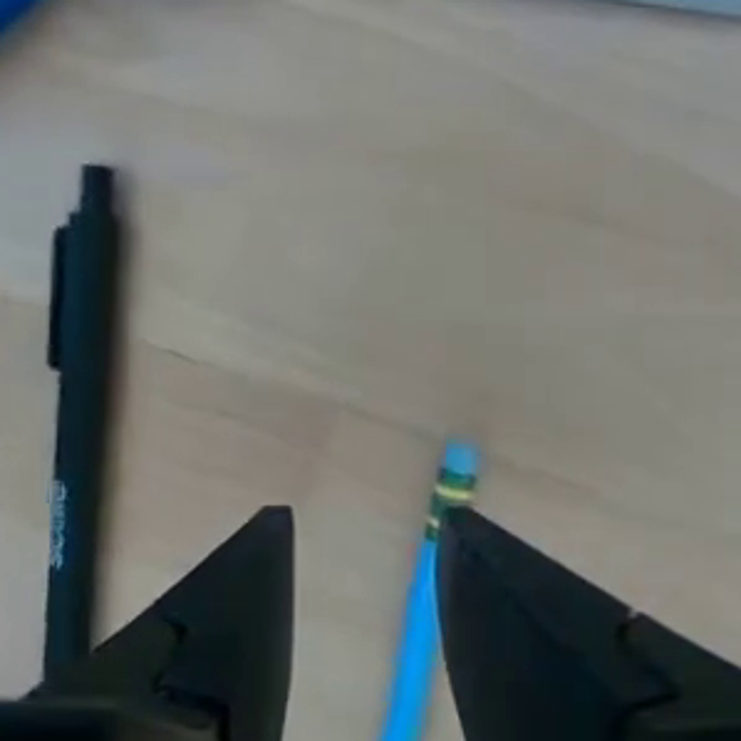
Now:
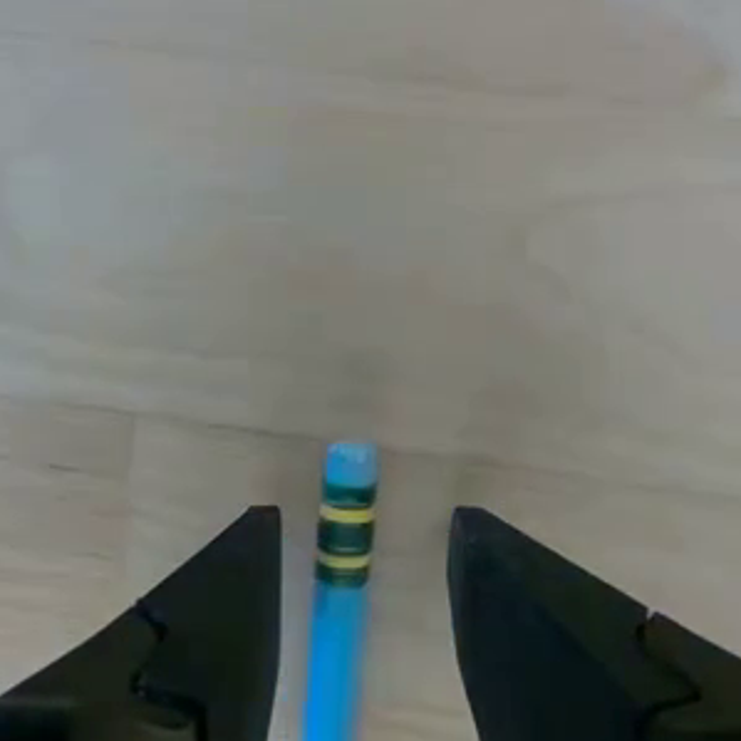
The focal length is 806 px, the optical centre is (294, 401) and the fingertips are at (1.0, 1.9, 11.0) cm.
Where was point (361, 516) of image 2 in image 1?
[464, 494]
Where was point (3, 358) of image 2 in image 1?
[255, 350]
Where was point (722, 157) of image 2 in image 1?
out of view
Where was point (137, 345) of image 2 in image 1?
[345, 356]
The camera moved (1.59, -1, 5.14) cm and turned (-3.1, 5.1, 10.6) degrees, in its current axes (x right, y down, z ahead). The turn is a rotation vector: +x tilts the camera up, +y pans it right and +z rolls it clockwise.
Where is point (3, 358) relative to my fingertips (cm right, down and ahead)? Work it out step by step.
Same point in image 1: (255, 350)
Lens distortion: small
With the camera's turn undone = (255, 350) rotated by (3.1, -5.1, -10.6) degrees = (170, 320)
Disparity in x = 170 − 3 = 167 px
Pixels from centre = 170 − 294 = -124 px
Depth = (focal length × move right − pixels from centre × move ahead) / disparity = (806 × 1.59 − (-124) × 5.14) / 167 = (1281.54 − (-637.36)) / 167 = 1918.9 / 167 = 11.5 cm
Right of the camera = (x − centre x) × depth / focal length = (3 − 294) × 11.5 / 806 = -4.2 cm
Down from the camera = (y − centre y) × depth / focal length = (358 − 401) × 11.5 / 806 = -0.6 cm
From the fingertips = (right, down, depth) − fingertips = (-4.2, -0.6, 11.5) − (1.0, 1.9, 11.0) = (-5.2, -2.5, 0.5) cm
Between the fingers? no
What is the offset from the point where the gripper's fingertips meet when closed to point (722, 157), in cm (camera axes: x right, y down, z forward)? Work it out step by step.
Same point in image 1: out of view, so can't triangulate
Depth ≈ 9.9 cm
Right of the camera = (x − centre x) × depth / focal length = (722 − 294) × 9.9 / 806 = 5.3 cm
Down from the camera = (y − centre y) × depth / focal length = (157 − 401) × 9.9 / 806 = -3.0 cm
From the fingertips = (right, down, depth) − fingertips = (5.3, -3.0, 9.9) − (1.0, 1.9, 11.0) = (4.3, -4.9, -1.1) cm
Between the fingers? no
